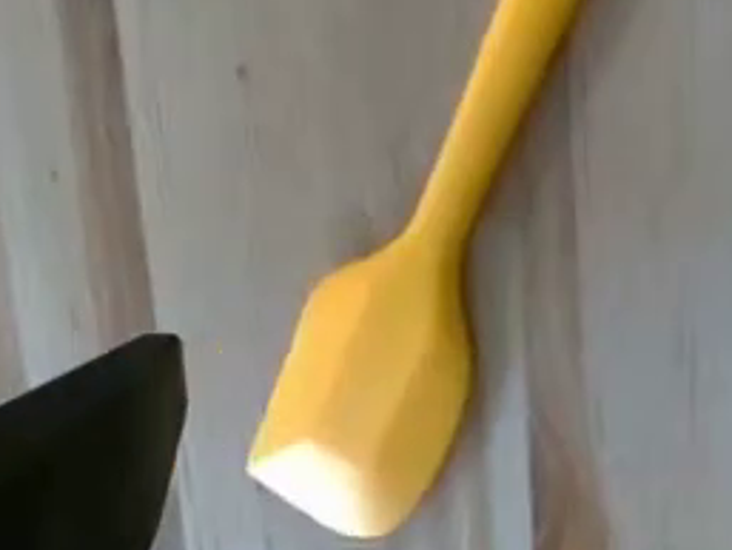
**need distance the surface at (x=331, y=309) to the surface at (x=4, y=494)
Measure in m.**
0.115 m.

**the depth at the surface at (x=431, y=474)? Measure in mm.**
188 mm.

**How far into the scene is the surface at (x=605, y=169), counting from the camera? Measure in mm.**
158 mm.

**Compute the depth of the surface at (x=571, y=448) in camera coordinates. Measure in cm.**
17.6 cm.

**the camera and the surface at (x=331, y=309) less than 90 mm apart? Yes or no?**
No.

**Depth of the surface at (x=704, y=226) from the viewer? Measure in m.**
0.153 m.

